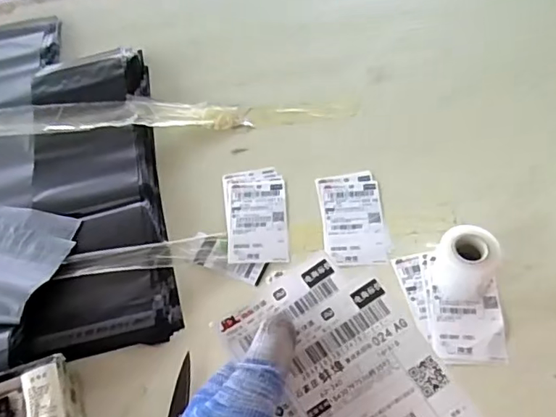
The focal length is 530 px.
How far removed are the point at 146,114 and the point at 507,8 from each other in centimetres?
61.6

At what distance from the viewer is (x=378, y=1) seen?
3.142ft

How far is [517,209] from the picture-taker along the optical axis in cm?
66.9

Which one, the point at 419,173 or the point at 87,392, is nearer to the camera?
the point at 87,392

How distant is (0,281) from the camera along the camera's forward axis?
0.610m

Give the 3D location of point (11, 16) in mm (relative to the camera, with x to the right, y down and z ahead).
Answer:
(-486, -350, 952)

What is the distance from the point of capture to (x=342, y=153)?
2.450 ft

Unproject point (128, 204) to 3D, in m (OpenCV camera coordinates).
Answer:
(-0.196, -0.006, 0.686)

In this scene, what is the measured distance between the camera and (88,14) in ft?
3.056

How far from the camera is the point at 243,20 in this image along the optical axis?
936 mm

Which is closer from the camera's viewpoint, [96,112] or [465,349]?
[465,349]

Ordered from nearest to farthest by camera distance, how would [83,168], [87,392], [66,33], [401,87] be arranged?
[87,392] → [83,168] → [401,87] → [66,33]

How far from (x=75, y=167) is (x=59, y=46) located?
0.278 metres

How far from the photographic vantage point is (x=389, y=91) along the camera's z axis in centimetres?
80.9

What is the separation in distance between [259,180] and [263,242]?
4.01 inches

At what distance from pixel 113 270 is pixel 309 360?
41.7 cm

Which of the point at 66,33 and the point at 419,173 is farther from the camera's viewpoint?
the point at 66,33

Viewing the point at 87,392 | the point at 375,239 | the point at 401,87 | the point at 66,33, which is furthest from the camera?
the point at 66,33

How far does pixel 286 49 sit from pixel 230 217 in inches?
13.96

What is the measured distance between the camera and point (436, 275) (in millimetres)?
628

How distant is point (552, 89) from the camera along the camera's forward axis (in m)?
0.797

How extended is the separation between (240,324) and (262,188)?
0.442 m

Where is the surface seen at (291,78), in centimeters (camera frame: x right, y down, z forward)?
(2.0, -20.7, 85.3)
